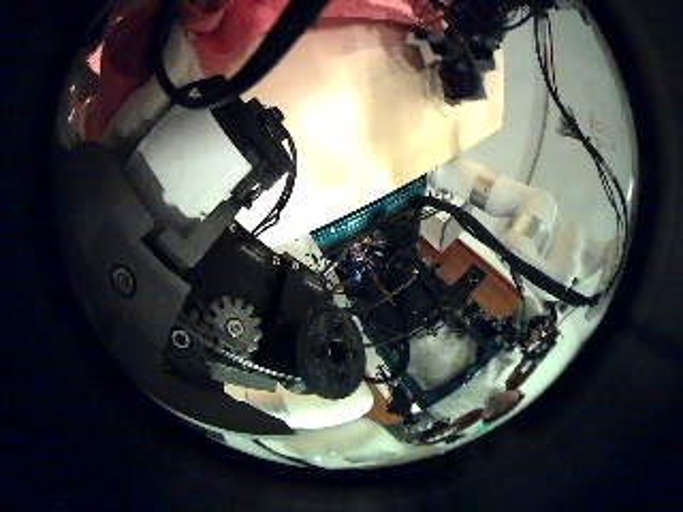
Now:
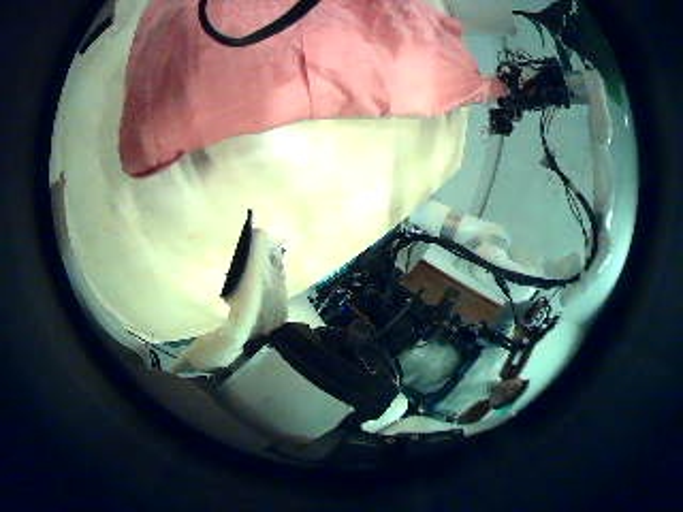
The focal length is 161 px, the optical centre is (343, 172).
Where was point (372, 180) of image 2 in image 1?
[365, 108]
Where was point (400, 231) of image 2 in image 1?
[424, 193]
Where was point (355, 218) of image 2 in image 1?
[347, 155]
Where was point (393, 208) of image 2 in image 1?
[405, 153]
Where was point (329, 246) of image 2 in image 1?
[316, 186]
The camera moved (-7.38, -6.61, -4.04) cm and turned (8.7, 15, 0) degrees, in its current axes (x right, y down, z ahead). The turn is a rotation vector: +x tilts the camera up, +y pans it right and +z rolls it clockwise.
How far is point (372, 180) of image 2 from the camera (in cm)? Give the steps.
Match in image 1: (365, 108)
Lens distortion: small
Without the rotation = (365, 108) rotated by (-8.7, -15, 0) degrees = (322, 135)
Disparity in x = 322 - 372 = -50 px
Pixels from centre = 322 - 343 = -21 px
Depth = (focal length × move right - pixels from centre × move ahead) / disparity = (161 × (-7.38) - (-21) × (-4.04)) / (-50) = (-1188.18 - 84.84) / (-50) = -1273.02 / (-50) = 25.5 cm
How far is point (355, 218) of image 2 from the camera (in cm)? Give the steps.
Match in image 1: (347, 155)
Lens distortion: small
Without the rotation = (347, 155) rotated by (-8.7, -15, 0) degrees = (304, 180)
Disparity in x = 304 - 355 = -51 px
Pixels from centre = 304 - 343 = -39 px
Depth = (focal length × move right - pixels from centre × move ahead) / disparity = (161 × (-7.38) - (-39) × (-4.04)) / (-51) = (-1188.18 - 157.56) / (-51) = -1345.74 / (-51) = 26.4 cm
